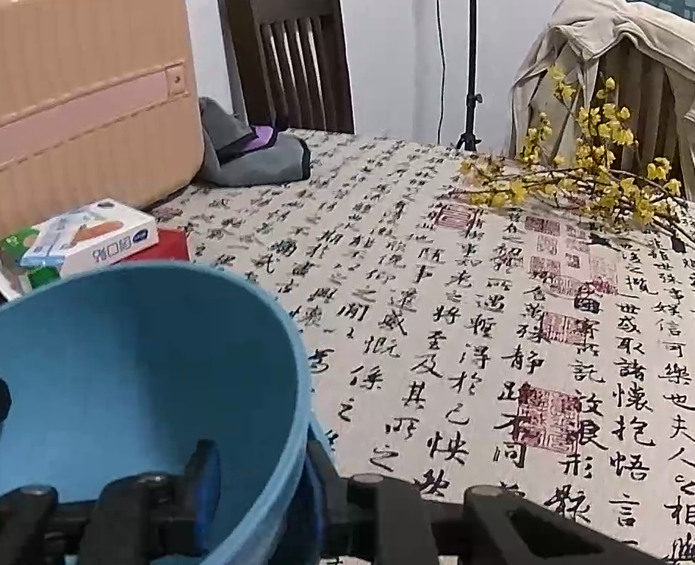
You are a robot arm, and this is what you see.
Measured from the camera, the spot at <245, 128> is 25.2 inches away.
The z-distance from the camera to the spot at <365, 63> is 58.3 inches.
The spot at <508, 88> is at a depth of 68.0 inches.
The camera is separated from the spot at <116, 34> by 16.5 inches.
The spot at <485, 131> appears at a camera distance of 71.2 inches.
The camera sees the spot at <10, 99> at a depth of 13.3 inches.
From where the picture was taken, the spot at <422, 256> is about 17.9 inches away.
